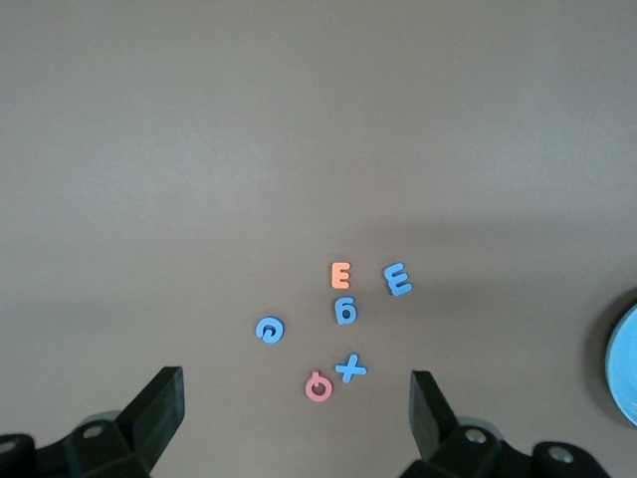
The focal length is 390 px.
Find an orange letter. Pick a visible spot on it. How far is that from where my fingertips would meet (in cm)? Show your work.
Where the fingertips would meet: pixel (297, 389), depth ≈ 16.4 cm
Orange letter: pixel (339, 276), depth ≈ 46.8 cm
Forward = object depth - fingertip depth = 46.8 - 16.4 = 30.4 cm
Right of the fingertips ≈ 3.2 cm
Down from the fingertips ≈ -2.2 cm
Straight-line distance = √(forward² + right² + down²) = √(30.4² + 3.2² + (-2.2)²) = 30.6 cm
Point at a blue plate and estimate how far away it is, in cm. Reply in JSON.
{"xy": [622, 346], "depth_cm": 48.1}
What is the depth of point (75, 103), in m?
0.451
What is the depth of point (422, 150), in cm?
45.9
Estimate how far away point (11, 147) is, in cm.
45.6
